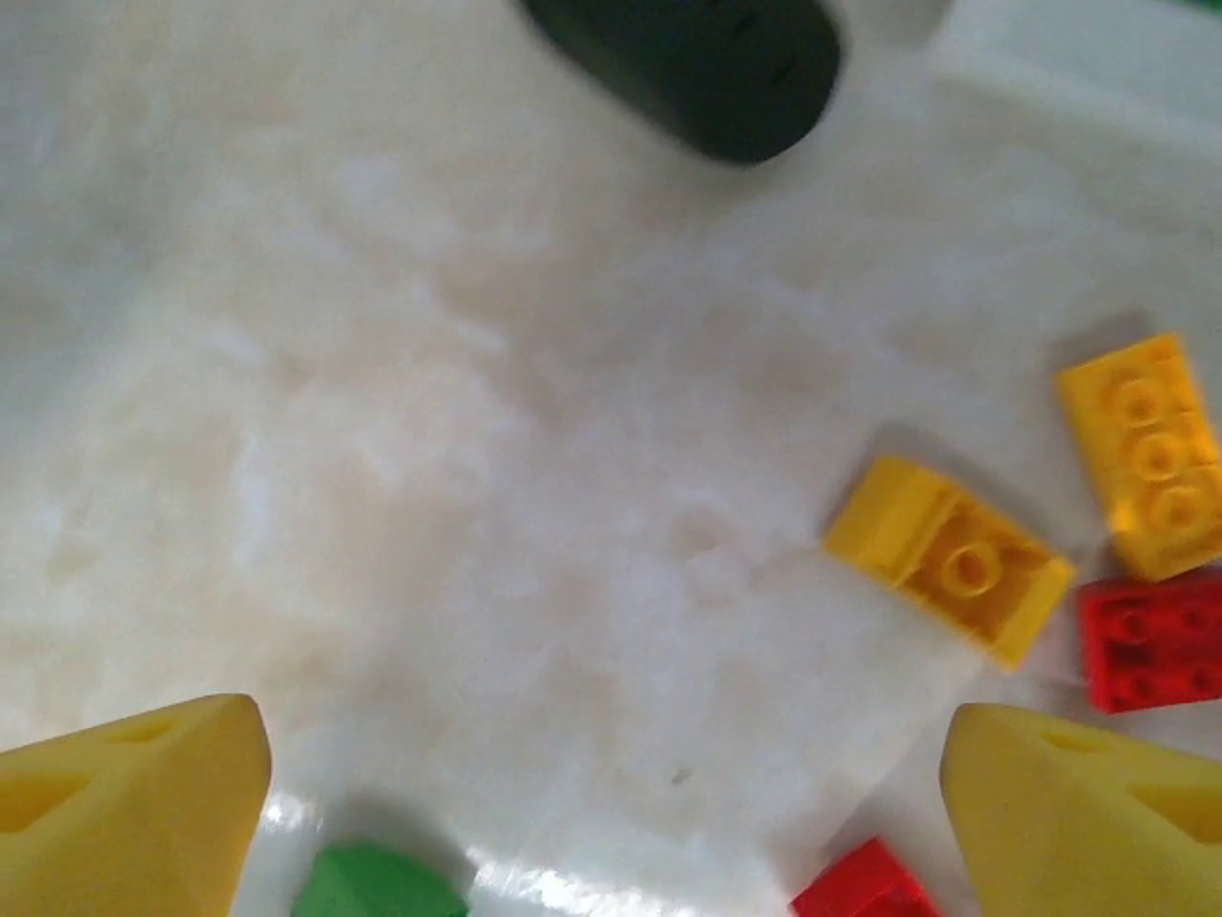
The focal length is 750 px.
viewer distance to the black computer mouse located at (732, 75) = 19 cm
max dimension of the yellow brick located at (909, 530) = 6 cm
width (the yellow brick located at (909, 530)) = 3 cm
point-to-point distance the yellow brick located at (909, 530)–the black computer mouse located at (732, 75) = 13 cm
